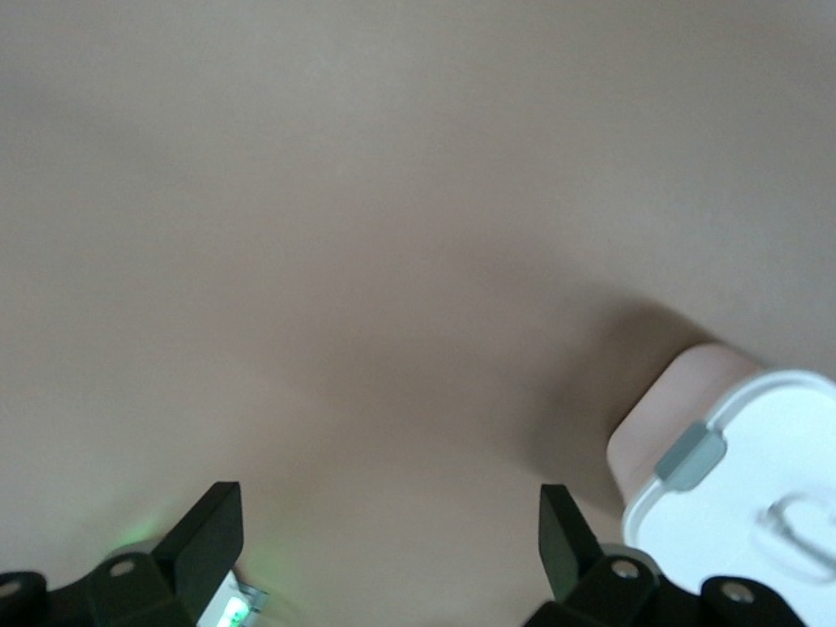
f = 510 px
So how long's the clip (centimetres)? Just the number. 6.8
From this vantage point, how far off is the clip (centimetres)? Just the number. 44.4
